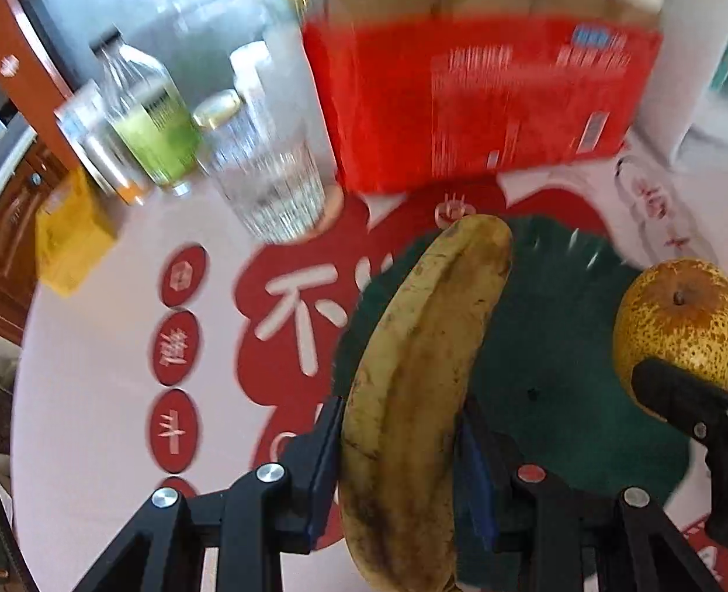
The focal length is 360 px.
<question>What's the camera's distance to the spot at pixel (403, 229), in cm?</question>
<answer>I'd say 26.5 cm.</answer>
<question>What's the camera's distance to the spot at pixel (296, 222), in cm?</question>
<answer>I'd say 27.2 cm.</answer>
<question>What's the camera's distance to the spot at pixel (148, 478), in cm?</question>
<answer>I'd say 20.8 cm.</answer>
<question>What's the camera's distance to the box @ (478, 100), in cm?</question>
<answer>I'd say 19.8 cm.</answer>
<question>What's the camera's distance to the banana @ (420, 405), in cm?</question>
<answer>I'd say 8.7 cm.</answer>
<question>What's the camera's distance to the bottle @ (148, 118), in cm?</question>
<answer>I'd say 25.0 cm.</answer>
